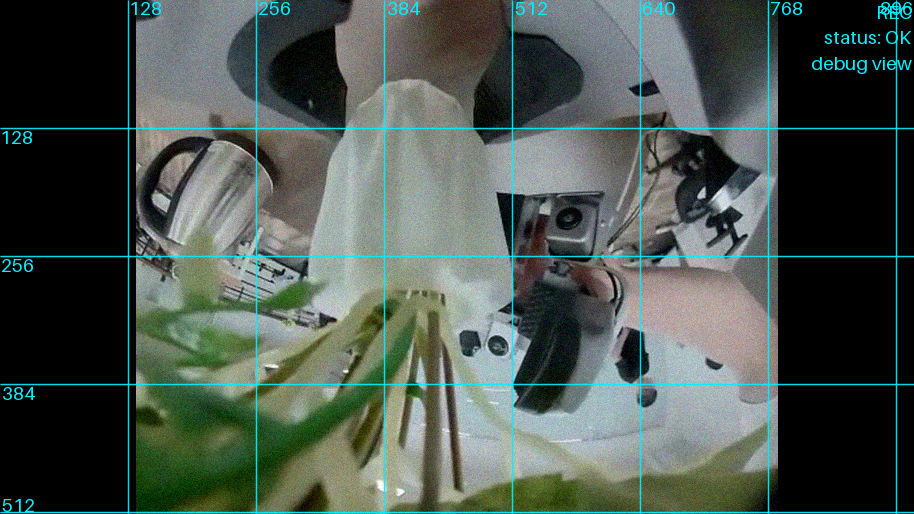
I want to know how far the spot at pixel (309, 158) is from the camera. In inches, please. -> I'd say 9.0 in.
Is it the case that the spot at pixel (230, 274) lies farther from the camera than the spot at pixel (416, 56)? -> Yes.
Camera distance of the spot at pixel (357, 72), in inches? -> Somewhere near 5.4 in.
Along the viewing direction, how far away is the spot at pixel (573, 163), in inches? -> 10.4 in, roughly.
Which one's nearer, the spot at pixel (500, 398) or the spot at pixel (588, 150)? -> The spot at pixel (588, 150) is in front.
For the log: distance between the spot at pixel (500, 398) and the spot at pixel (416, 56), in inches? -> Close to 131.9 in.
